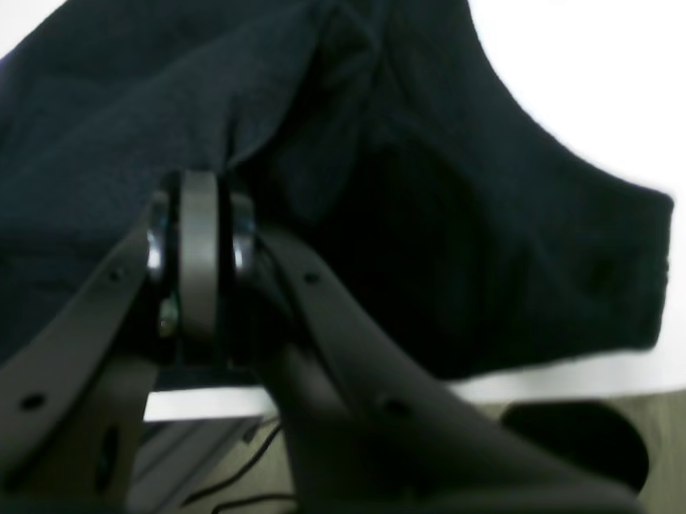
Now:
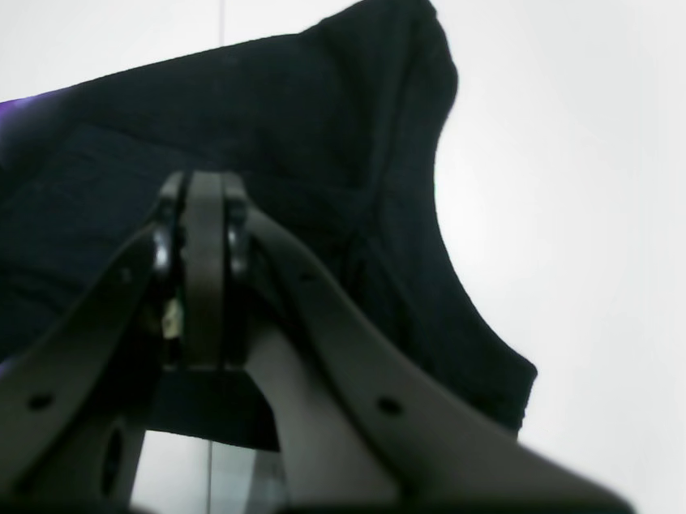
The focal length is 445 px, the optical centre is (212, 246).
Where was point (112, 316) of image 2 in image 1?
on the gripper
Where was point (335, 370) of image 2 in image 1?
on the gripper
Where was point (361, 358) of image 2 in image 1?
on the gripper
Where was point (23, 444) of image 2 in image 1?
on the gripper
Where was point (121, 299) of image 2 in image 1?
on the gripper
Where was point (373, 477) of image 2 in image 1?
on the gripper
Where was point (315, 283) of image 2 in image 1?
on the gripper
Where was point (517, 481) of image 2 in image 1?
on the gripper
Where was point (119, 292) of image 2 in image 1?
on the gripper
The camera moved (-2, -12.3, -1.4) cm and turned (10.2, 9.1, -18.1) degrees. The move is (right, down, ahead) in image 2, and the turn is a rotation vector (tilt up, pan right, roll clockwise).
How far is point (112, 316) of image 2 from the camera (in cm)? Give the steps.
Match in image 1: it moves with the camera, so can't triangulate
Depth by eye ≈ 7.5 cm
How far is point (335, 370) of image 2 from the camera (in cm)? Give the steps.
Match in image 1: it moves with the camera, so can't triangulate
Depth by eye ≈ 6.4 cm
